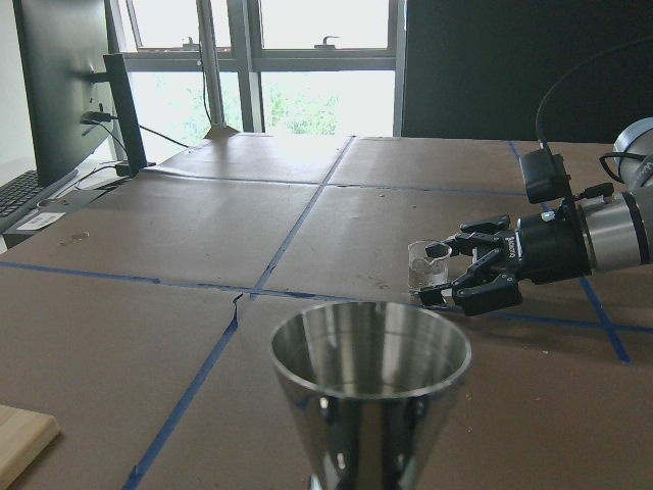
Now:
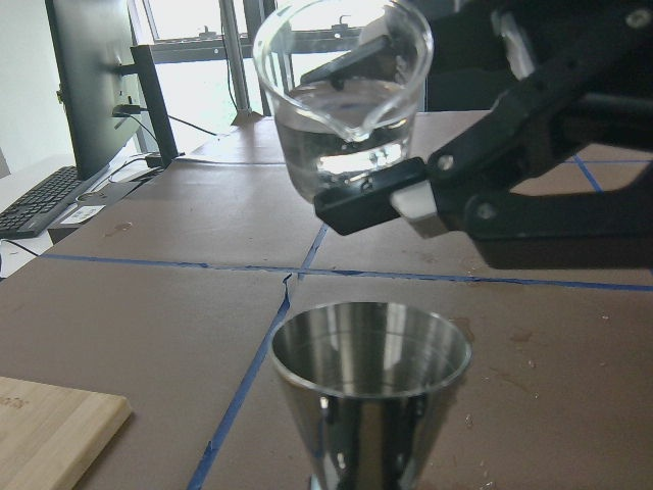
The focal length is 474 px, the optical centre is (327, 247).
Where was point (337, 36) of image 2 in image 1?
moved
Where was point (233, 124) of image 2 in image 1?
[206, 137]
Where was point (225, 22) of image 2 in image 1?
[204, 38]
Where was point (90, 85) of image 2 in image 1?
[57, 90]
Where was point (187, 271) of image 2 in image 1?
[138, 285]
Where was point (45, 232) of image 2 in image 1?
[1, 237]
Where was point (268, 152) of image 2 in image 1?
[238, 168]
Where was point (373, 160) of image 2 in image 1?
moved
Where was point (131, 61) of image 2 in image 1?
[103, 69]
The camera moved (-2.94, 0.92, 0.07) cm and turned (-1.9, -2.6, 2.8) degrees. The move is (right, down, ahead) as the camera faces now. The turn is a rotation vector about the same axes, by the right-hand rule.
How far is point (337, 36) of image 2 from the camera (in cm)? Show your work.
Match in image 1: it moved, so can't triangulate
Depth by eye ~ 15.3 cm
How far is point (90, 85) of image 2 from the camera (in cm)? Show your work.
Match in image 1: (57, 90)
Lens distortion: small
Without the rotation = (57, 90) rotated by (1.9, 2.6, -2.8) degrees = (74, 89)
Parallax in x = 74 - 90 = -16 px
Pixels from centre = 74 - 327 = -253 px
Depth = (focal length * move right - pixels from centre * move ahead) / parallax = (474 * (-2.94) - (-253) * 0.07) / (-16) = (-1393.56 - (-17.71)) / (-16) = -1375.85 / (-16) = 86.0 cm
